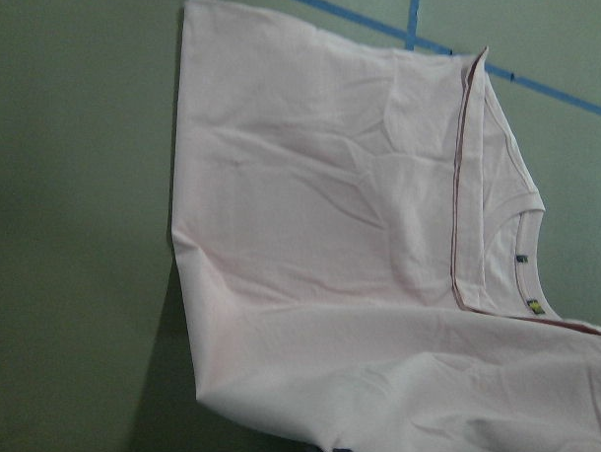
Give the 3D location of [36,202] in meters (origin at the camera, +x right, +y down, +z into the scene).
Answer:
(-0.193, -0.017, 0.335)

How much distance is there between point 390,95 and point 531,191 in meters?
0.172

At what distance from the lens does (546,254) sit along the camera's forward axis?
446mm

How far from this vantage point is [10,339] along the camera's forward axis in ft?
1.027

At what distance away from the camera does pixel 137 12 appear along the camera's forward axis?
15.01 inches

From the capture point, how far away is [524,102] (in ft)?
1.560

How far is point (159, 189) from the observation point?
359 millimetres

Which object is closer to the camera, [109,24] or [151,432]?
[151,432]

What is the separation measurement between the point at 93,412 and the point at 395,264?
0.260 meters

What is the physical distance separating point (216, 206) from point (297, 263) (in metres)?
0.080

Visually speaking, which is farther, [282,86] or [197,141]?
[282,86]

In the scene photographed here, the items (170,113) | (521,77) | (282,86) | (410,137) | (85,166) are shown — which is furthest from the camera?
(521,77)

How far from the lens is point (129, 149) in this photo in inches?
14.14

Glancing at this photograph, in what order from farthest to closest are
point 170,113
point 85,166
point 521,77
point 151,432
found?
point 521,77
point 170,113
point 85,166
point 151,432

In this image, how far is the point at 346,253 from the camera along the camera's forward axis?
391 millimetres

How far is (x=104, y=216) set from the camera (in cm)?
34.5

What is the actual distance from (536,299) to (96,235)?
39.0 centimetres

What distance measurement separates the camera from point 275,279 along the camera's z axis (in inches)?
14.51

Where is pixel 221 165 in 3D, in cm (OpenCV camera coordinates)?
(-6.5, -4.9, 37.3)

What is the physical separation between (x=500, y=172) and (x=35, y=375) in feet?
1.409

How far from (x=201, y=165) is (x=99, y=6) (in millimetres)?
156

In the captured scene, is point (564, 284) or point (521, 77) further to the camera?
point (521, 77)

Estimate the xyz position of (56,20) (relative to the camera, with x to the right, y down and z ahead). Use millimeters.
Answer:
(-194, -163, 362)
